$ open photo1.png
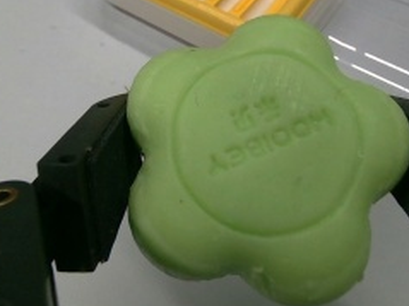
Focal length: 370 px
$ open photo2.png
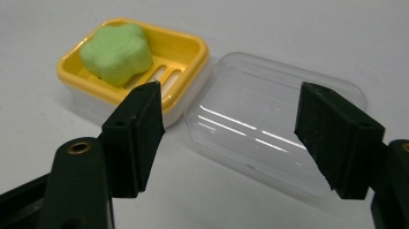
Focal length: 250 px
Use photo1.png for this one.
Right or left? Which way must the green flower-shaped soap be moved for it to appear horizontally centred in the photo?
left
